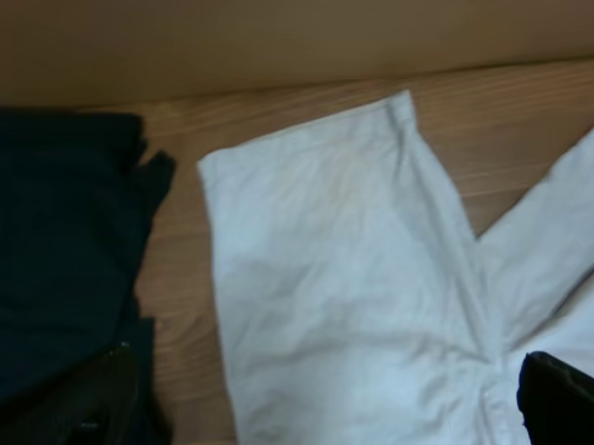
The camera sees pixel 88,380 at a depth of 80 millimeters.
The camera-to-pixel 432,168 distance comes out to 458 millimeters.
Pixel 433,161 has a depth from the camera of 460 millimeters.
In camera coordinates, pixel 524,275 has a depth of 425 millimeters.
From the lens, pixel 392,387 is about 405 millimeters away.
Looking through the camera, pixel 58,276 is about 420 millimeters away.
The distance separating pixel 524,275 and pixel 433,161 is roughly 163 millimeters.
